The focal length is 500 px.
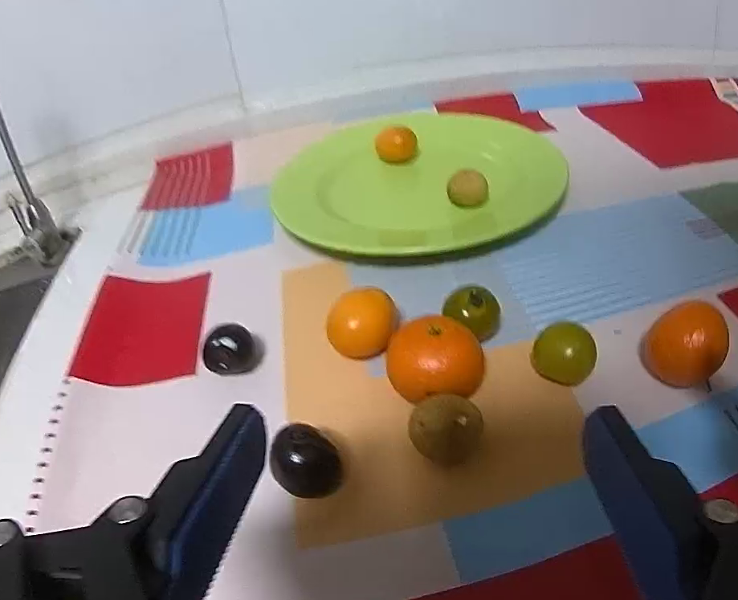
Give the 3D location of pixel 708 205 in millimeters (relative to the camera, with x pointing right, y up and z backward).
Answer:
(248, 69, -295)

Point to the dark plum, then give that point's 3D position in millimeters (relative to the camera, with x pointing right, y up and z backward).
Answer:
(305, 459), at (-24, -59, -175)

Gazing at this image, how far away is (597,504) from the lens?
16.0 cm

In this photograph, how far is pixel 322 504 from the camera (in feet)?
0.599

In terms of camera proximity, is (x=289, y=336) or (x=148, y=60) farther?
(x=148, y=60)

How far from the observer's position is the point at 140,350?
26.7cm

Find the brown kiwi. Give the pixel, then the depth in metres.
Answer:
[446,429], 0.175 metres

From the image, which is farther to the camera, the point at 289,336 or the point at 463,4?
the point at 463,4

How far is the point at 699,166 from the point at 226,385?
1.302 feet

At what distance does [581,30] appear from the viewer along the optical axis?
1.460 ft

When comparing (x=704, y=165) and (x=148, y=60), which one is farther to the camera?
(x=148, y=60)

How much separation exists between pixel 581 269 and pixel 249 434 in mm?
224

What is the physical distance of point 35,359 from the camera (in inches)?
11.10

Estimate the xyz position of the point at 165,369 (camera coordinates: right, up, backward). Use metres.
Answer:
(-0.113, -0.038, -0.255)

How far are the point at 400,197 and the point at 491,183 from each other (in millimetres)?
68

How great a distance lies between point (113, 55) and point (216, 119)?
132mm

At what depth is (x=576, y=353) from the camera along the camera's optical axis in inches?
7.68

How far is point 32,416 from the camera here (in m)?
0.240

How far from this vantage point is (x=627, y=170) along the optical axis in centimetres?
34.6
